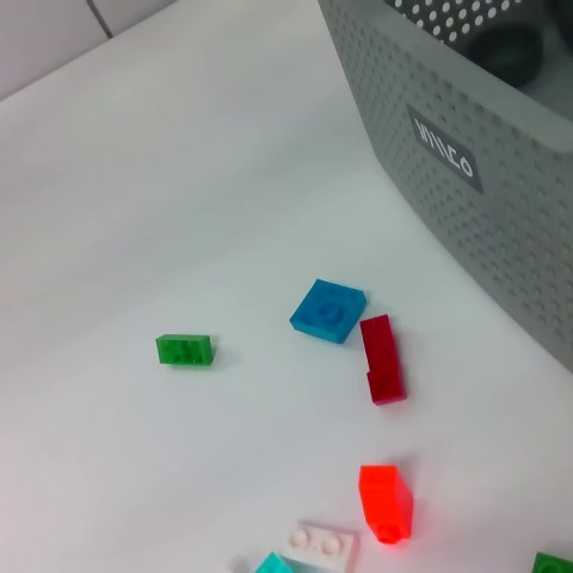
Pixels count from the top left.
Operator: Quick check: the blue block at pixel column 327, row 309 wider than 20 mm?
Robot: Yes.
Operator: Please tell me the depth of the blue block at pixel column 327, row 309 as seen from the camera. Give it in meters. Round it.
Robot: The depth is 0.40 m.
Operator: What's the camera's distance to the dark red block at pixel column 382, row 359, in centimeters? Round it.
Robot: Roughly 37 cm.
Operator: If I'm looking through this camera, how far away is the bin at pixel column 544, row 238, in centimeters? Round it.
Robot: 26 cm, roughly.
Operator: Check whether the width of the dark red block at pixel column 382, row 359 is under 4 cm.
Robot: Yes.
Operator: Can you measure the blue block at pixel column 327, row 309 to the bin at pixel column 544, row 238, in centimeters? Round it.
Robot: Close to 16 cm.
